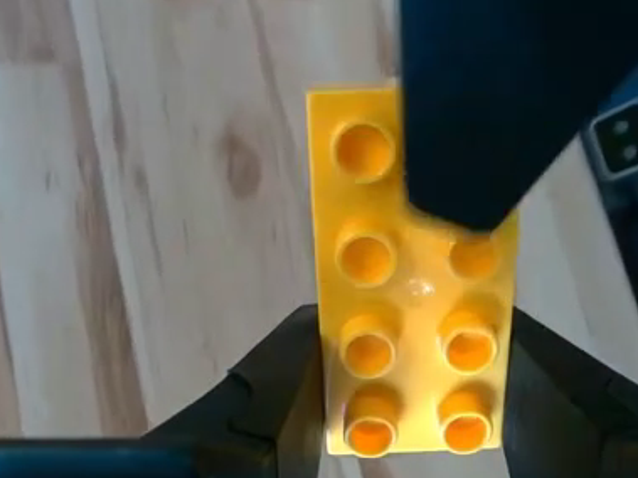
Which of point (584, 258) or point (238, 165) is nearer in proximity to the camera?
point (238, 165)

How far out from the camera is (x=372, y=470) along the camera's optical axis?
10.36 inches

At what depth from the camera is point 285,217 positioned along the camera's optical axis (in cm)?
28.1

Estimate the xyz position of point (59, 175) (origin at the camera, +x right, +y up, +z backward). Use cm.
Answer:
(-11.3, 2.8, -24.7)

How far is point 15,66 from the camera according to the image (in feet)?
0.827

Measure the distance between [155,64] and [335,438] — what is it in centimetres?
23.4

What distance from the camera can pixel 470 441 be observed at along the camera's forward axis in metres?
0.091

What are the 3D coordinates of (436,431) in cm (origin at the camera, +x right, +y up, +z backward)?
(2.0, -3.3, -9.3)

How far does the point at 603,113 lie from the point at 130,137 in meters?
0.308

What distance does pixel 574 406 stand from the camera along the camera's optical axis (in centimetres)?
6.6

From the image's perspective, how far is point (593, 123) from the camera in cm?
36.9

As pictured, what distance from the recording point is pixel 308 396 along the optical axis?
78mm

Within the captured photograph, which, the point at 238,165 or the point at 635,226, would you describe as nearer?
the point at 238,165

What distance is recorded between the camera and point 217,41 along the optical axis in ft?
0.962

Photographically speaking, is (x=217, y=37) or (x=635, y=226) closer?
(x=217, y=37)

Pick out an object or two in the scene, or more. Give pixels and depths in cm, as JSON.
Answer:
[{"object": "yellow two-by-four studded block", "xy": [372, 271], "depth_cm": 8.3}]

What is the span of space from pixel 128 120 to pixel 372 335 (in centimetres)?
21.4
